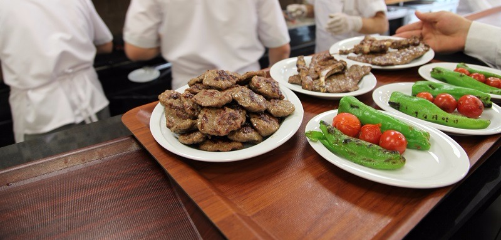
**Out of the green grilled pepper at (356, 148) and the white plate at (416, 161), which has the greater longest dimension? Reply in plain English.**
It's the white plate.

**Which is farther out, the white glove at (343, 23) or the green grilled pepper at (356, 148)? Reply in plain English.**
The white glove is further.

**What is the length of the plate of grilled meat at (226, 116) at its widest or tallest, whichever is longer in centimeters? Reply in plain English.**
It measures roughly 27.5 cm.

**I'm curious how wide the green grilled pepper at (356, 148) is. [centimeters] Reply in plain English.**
The green grilled pepper at (356, 148): about 3.7 cm.

